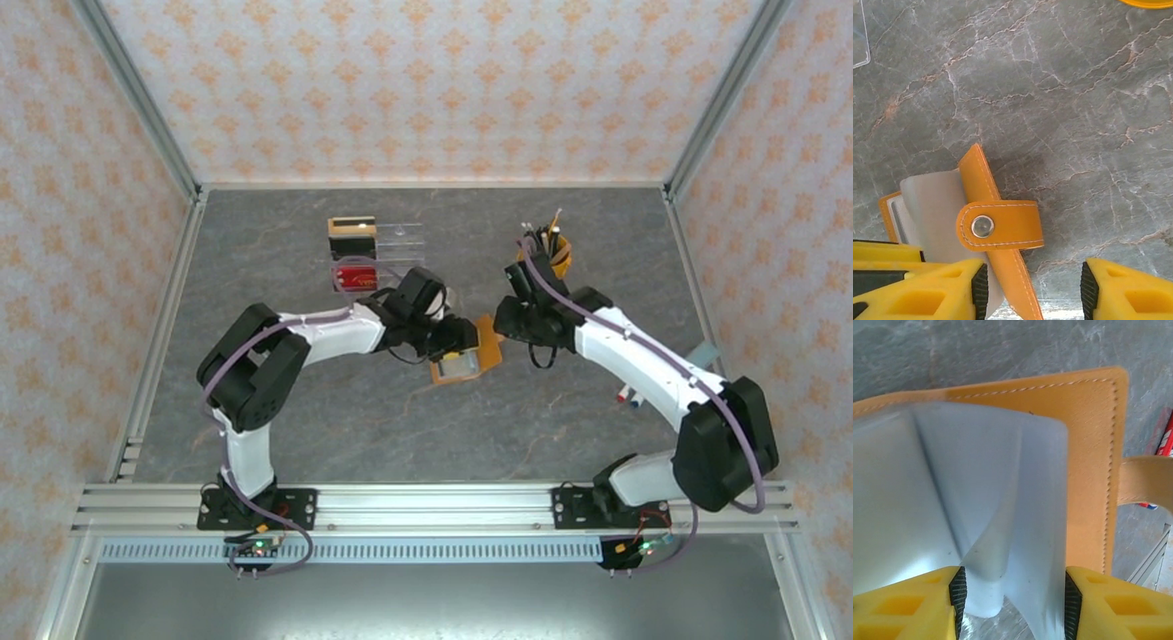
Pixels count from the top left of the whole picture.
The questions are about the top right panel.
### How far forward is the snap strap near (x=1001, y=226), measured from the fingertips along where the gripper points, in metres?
0.045 m.

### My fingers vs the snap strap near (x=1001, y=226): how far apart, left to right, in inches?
Left 0.6 in.

